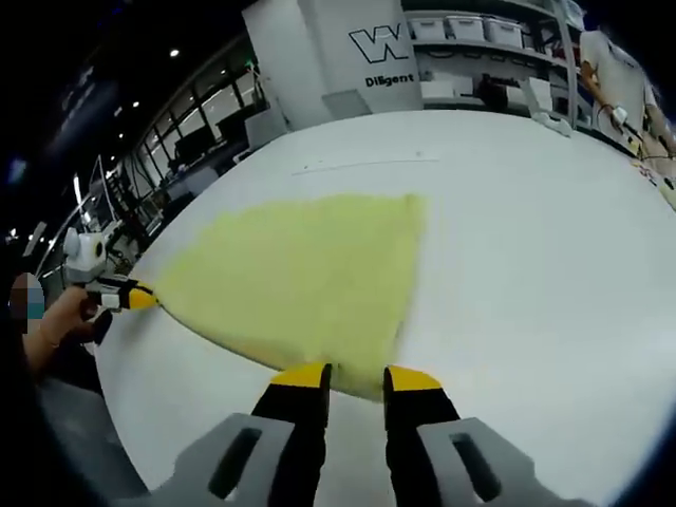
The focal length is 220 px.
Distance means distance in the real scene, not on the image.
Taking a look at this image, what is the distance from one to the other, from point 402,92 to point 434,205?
2450mm

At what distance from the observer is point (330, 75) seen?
70.60 inches

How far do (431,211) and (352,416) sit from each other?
20.9cm

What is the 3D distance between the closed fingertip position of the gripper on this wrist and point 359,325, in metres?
0.02

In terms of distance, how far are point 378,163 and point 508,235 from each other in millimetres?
256

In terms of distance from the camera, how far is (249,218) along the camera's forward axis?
0.32 meters

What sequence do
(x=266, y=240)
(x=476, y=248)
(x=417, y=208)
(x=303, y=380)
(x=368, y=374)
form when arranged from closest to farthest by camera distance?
(x=303, y=380)
(x=368, y=374)
(x=476, y=248)
(x=417, y=208)
(x=266, y=240)

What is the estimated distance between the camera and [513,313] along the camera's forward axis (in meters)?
0.13

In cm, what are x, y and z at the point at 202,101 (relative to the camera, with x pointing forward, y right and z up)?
(255.7, -270.7, 297.4)

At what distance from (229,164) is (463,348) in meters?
2.35

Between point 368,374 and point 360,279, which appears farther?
point 360,279

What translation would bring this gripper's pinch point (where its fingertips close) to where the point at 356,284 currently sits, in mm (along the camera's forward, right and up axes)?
(47, -6, 39)

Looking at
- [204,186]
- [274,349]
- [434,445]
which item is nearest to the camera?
[434,445]

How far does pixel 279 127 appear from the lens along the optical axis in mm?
1881

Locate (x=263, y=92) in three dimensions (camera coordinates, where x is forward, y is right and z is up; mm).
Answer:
(1757, -948, 1882)

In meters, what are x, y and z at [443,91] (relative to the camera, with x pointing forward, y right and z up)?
(1.309, 0.769, 1.433)

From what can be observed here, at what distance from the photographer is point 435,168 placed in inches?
11.81

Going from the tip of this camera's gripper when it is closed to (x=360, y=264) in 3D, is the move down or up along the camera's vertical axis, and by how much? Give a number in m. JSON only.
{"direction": "up", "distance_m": 0.055}

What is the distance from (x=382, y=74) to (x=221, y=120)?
2.61 meters

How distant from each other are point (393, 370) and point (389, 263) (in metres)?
0.10

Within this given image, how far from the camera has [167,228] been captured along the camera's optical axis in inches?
20.00

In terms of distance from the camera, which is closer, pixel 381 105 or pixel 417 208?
pixel 417 208

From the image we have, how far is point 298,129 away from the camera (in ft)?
7.04

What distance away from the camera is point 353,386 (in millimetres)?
123

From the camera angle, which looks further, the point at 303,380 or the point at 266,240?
the point at 266,240

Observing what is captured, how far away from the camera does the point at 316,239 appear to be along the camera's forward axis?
23.5 cm

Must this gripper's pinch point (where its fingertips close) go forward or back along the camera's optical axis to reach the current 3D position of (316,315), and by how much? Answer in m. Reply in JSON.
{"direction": "forward", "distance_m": 0.034}
